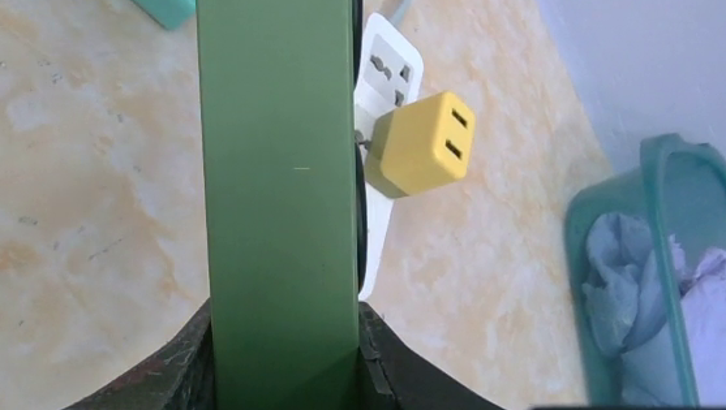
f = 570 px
Okay, the spot at pixel (583, 287) versus the white power strip located at (387, 65): which one's closer to the camera?

white power strip located at (387, 65)

From where this photo was taken, how far away is the yellow plug located at (422, 143) in m? Leave out the unit.

0.260

How far is the white power strip located at (387, 65) away from the yellow plug located at (422, 143) in m? Leave out the unit.

0.075

How far does the camera sit from the spot at pixel (598, 20) in m? Leave out the unit.

0.560

camera to the spot at pixel (675, 124) distance pls
Answer in m. Leave out the unit.

0.578

Can you tell how far the spot at pixel (76, 367) is from the camera in m? Leave out the unit.

0.197

